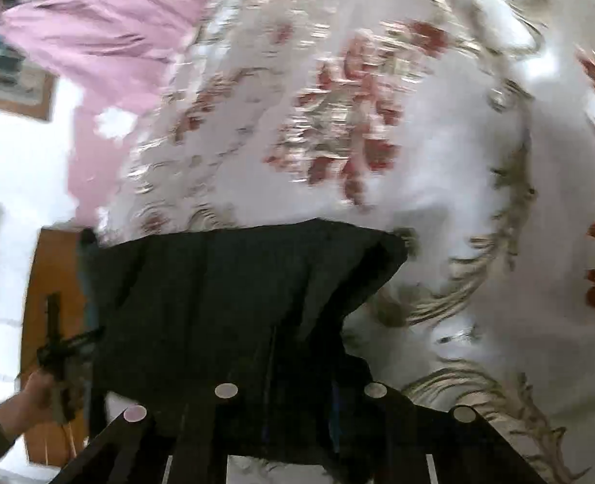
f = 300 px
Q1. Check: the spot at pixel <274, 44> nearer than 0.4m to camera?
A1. yes

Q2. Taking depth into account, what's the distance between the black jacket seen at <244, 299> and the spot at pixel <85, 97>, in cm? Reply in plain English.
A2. The real-world distance between the black jacket seen at <244, 299> and the spot at pixel <85, 97> is approximately 114.6cm.

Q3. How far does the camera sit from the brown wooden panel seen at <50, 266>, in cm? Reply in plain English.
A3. The brown wooden panel seen at <50, 266> is at a depth of 135.4cm.

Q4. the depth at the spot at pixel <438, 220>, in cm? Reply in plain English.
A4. The z-distance from the camera to the spot at pixel <438, 220> is 13.2cm.

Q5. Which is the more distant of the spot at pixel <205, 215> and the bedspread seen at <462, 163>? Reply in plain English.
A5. Comparing how far the spot at pixel <205, 215> and the bedspread seen at <462, 163> are from the camera, the farther is the spot at pixel <205, 215>.

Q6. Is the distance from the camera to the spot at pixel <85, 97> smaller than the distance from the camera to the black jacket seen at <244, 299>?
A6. no

